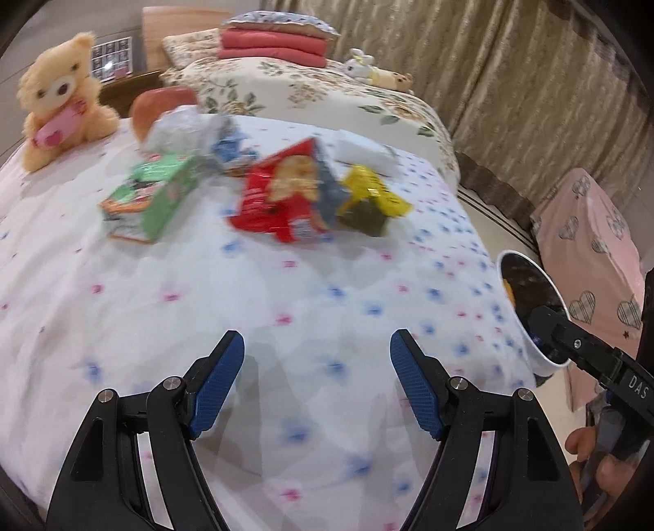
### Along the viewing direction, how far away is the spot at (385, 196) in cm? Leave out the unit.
18.5

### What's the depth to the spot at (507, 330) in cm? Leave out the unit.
17.5

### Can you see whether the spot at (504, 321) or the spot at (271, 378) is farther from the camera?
spot at (504, 321)

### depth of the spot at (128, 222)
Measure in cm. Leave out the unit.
14.0

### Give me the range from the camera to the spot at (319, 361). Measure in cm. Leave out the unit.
13.1

